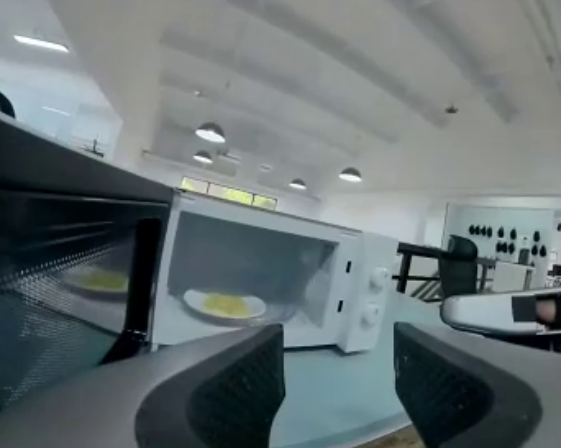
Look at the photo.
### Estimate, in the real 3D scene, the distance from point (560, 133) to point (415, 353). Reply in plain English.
About 5.92 m, straight-line.

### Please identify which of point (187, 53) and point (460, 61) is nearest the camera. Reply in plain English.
The closer one is point (460, 61).

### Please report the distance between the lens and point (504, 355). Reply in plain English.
That's 0.05 m.

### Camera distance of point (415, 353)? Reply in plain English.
Maybe 0.09 m.

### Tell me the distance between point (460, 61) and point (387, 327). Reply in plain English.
I get 3.80 m.

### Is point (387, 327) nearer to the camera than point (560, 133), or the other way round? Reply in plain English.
Point (387, 327) is nearer the lens.

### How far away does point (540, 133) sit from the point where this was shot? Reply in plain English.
About 2.92 m.

